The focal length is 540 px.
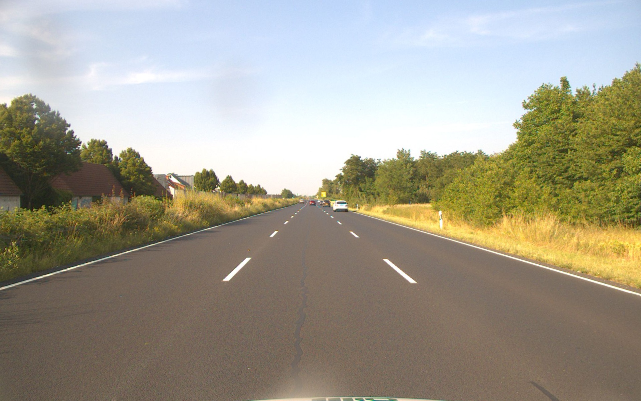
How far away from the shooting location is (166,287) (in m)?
9.37

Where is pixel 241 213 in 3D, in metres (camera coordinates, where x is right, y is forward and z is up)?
(-6.90, 44.08, -1.29)

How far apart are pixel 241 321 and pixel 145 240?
40.4 feet

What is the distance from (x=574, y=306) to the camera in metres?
7.90

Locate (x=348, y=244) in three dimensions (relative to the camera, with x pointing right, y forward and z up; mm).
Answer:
(763, 17975, -1505)

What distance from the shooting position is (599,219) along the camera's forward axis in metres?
28.8

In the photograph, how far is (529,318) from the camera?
719cm

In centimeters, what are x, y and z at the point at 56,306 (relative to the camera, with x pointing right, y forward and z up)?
(-385, 771, -148)

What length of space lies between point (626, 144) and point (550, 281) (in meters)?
26.1

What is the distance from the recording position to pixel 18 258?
37.4ft

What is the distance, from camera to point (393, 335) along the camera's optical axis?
6.18 metres

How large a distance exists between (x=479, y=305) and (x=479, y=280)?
2624 millimetres

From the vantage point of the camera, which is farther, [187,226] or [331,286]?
[187,226]

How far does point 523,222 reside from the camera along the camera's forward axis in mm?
26805

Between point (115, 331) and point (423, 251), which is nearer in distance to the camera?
point (115, 331)

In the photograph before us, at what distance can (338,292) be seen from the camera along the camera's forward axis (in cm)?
895

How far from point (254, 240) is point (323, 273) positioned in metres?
9.38

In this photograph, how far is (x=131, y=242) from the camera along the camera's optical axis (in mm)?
17197

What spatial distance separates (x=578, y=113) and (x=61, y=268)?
38.1 m

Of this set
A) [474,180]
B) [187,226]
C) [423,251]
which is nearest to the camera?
[423,251]

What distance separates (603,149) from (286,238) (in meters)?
22.2

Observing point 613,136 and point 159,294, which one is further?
point 613,136

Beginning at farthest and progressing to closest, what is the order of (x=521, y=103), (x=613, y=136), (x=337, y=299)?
(x=521, y=103)
(x=613, y=136)
(x=337, y=299)
